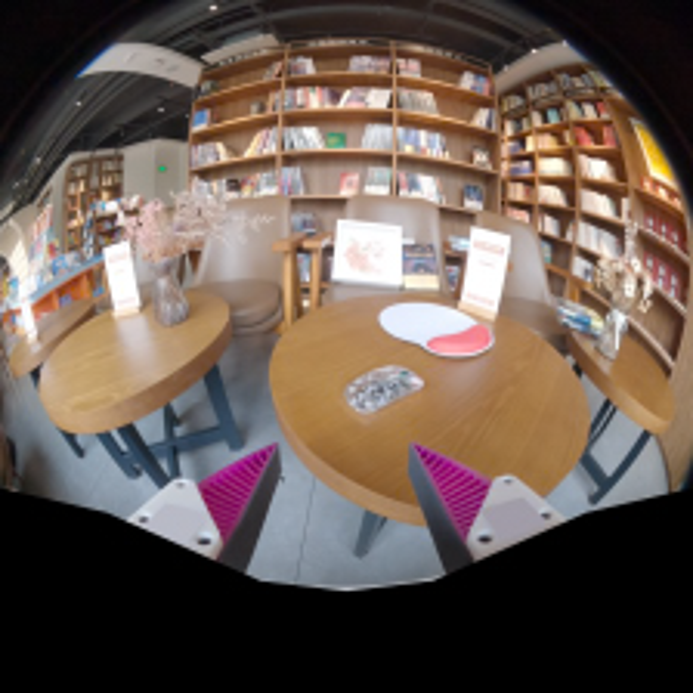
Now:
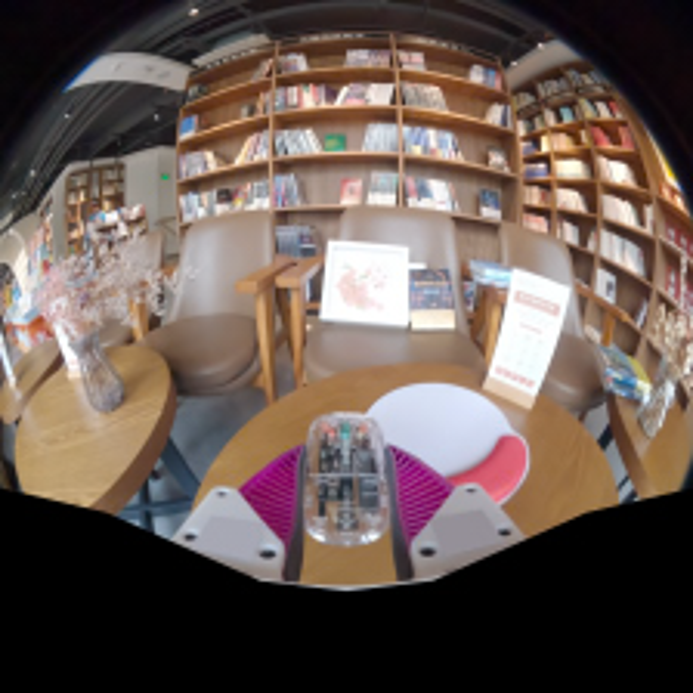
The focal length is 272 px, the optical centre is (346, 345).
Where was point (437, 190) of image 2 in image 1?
[426, 184]
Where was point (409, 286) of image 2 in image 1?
[402, 256]
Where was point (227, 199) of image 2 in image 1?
[236, 187]
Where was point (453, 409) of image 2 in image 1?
[437, 315]
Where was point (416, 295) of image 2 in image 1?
[407, 263]
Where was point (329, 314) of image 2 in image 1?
[338, 275]
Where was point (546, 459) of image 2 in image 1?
[506, 343]
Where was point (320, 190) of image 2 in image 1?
[321, 182]
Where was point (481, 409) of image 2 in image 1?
[456, 316]
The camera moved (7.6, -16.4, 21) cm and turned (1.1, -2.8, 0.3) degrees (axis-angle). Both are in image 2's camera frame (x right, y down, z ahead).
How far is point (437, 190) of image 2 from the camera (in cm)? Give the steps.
Match in image 1: (426, 184)
Lens distortion: too large to triangulate
Estimated depth ≈ 154.5 cm
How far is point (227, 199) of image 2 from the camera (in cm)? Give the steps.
Match in image 1: (236, 187)
Lens distortion: too large to triangulate
Estimated depth ≈ 177.3 cm
